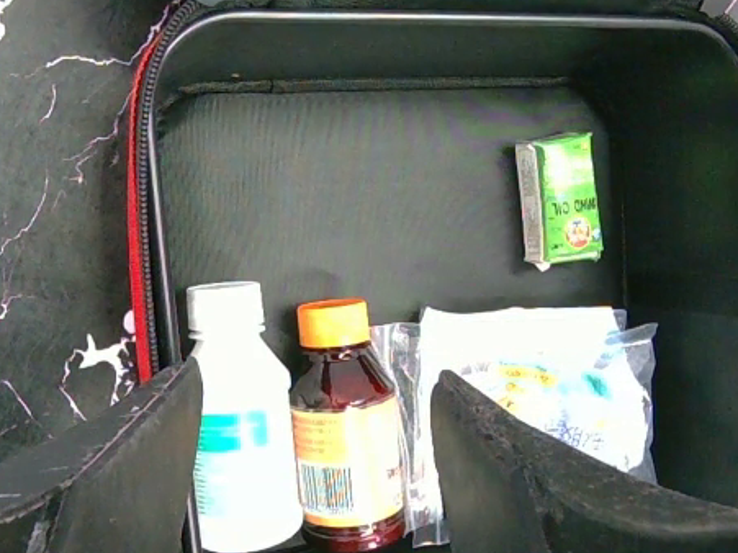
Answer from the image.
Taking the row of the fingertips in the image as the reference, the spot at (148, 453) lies below it.
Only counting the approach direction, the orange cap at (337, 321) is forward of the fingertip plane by 7.5 centimetres.
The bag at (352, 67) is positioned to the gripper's right.
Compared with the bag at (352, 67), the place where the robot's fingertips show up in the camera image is lower.
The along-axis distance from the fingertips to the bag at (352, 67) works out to 16.1 centimetres.
